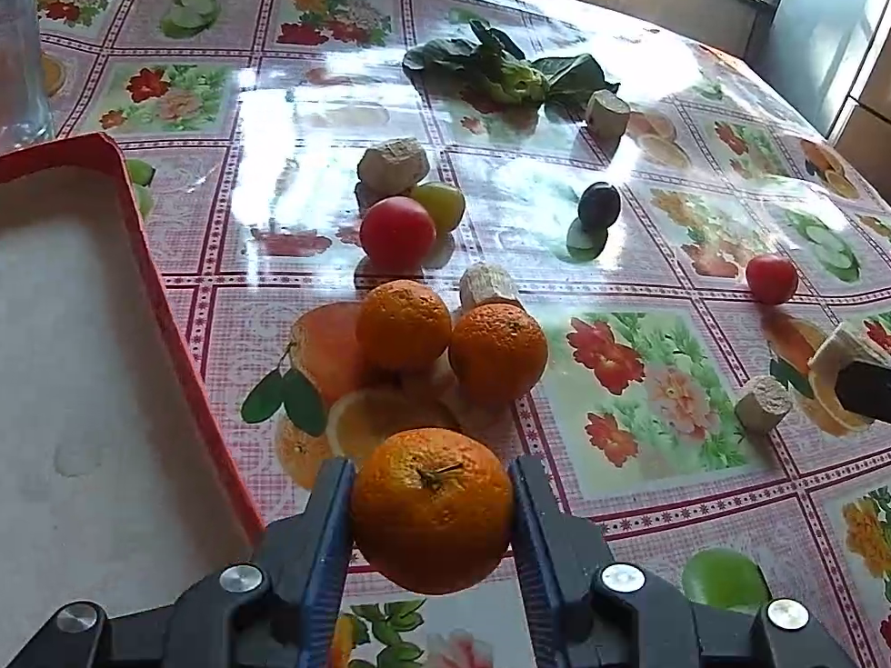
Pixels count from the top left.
Is `depth(the yellow-green fruit at 445,201) - depth(the orange at 429,496)` positive or negative?
Options: negative | positive
positive
If someone wrongly assumed the orange at 429,496 and the red tomato at 399,230 were equally far from the camera, would they underestimate or overestimate how big the orange at 429,496 is compared with the red tomato at 399,230?
Options: overestimate | underestimate
overestimate
